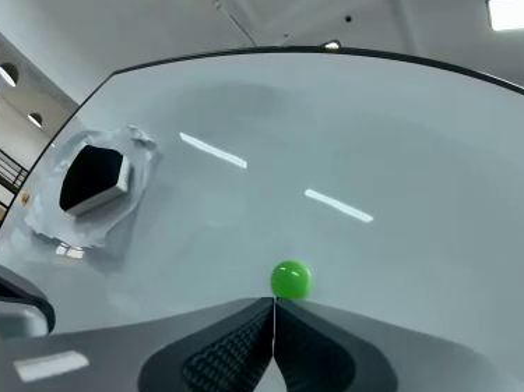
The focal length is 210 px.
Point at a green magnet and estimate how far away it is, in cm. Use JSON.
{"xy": [289, 279], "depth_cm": 14.9}
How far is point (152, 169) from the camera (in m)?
0.24
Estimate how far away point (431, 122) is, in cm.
20.2
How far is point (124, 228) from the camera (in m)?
0.20
